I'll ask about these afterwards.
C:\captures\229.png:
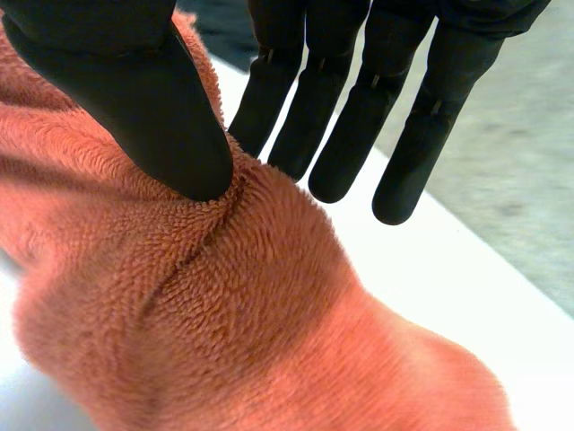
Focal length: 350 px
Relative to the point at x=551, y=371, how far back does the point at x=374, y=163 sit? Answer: 17.6cm
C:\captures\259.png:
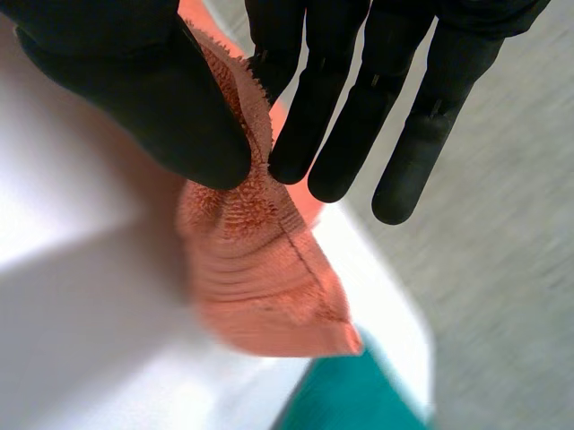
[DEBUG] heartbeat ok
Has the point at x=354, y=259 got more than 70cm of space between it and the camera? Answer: no
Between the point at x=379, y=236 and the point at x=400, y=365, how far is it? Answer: 21.4cm
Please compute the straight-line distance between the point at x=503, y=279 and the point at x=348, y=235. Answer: 24.9cm
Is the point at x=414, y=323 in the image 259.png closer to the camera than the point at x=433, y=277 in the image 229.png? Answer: no
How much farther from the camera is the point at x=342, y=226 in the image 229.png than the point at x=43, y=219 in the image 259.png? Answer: 19.3cm
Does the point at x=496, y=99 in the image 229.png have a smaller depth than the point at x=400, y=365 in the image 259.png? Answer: no
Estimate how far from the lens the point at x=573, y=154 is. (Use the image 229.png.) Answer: 51.9cm
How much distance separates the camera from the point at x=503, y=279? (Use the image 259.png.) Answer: 54.5cm
